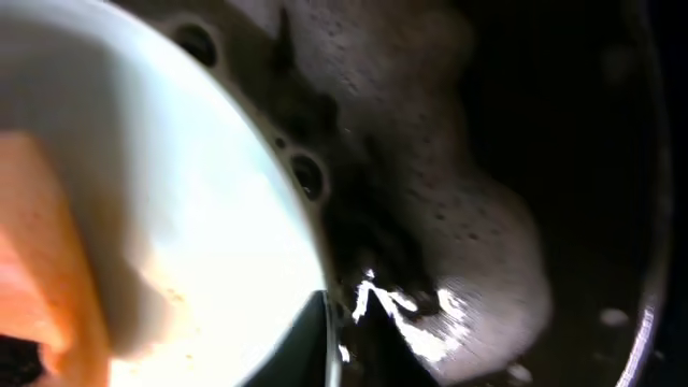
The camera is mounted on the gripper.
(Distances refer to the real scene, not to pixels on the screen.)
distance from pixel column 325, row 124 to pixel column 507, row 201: 0.051 meters
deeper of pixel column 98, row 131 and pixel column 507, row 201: Pixel column 98, row 131
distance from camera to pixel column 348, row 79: 0.090 meters
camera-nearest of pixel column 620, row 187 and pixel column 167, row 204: Pixel column 620, row 187
